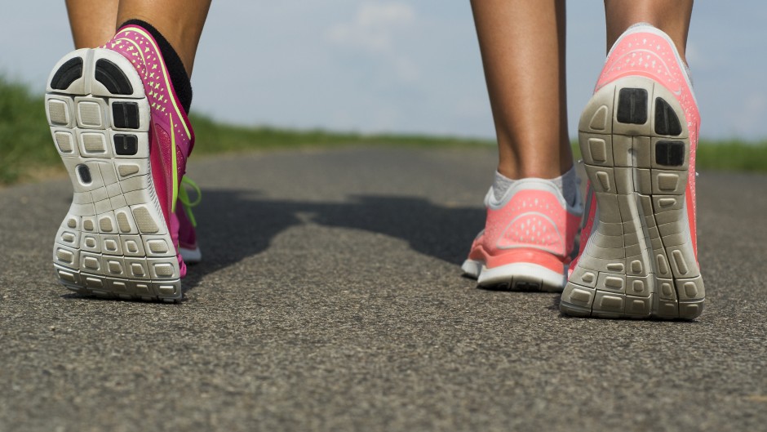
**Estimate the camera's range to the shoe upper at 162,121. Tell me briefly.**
Roughly 103.9 cm from the viewpoint.

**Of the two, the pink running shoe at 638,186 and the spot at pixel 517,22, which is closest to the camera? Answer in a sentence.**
That's the pink running shoe at 638,186.

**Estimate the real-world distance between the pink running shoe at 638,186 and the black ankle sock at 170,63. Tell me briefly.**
Best guess: 40.2 cm.

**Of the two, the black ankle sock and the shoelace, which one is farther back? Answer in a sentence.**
The farther one is the shoelace.

